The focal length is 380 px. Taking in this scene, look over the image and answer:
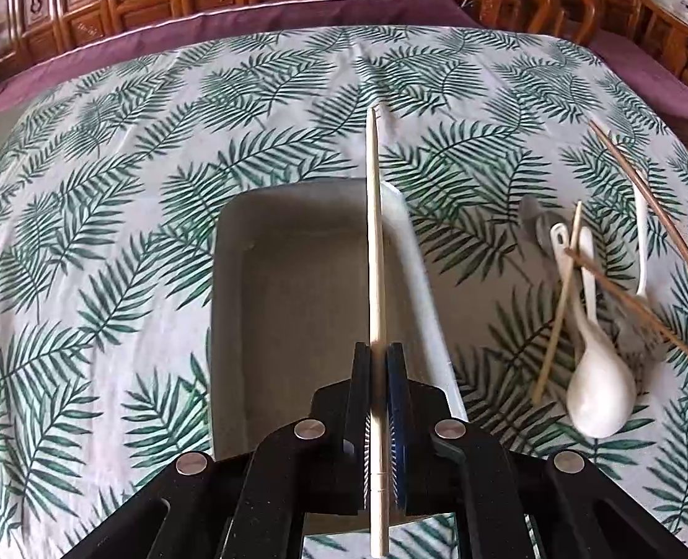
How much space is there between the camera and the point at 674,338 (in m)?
0.232

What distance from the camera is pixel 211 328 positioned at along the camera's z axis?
19.5 cm

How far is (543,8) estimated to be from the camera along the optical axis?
1.867ft

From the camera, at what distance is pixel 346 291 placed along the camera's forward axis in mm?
267

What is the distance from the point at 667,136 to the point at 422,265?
54.0 centimetres

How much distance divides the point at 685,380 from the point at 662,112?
0.948 metres

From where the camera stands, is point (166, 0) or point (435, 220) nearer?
point (435, 220)

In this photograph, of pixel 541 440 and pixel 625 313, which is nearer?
pixel 541 440

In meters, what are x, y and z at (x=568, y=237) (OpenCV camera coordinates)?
(0.194, -0.035, 0.288)

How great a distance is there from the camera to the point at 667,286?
26.4cm

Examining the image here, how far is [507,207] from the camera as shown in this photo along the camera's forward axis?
1.027 ft

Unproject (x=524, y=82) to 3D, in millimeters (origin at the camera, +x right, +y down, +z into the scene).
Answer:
(253, -281, 446)

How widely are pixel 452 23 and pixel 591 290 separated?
2.958ft

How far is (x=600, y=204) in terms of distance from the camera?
0.318 metres

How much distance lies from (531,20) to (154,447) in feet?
3.162

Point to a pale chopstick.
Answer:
(375, 223)

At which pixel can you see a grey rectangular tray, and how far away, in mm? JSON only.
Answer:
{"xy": [293, 297], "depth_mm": 265}

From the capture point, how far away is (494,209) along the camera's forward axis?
31.2cm

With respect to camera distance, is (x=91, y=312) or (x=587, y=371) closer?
(x=587, y=371)
